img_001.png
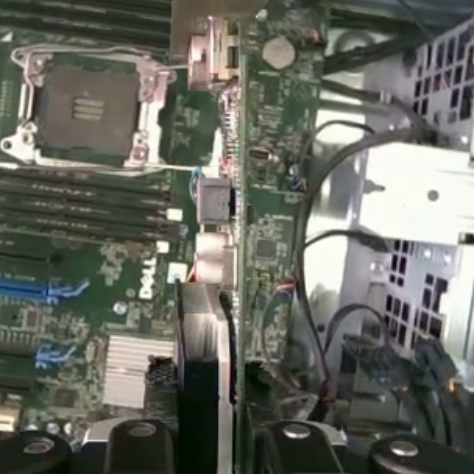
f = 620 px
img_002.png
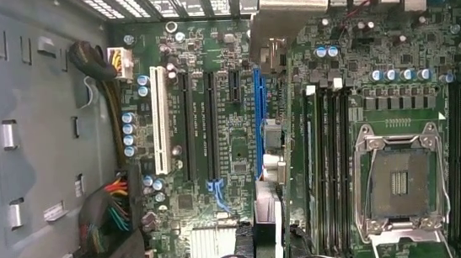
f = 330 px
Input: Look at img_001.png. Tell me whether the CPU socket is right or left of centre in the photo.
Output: left
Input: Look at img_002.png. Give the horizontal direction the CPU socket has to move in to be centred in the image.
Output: left
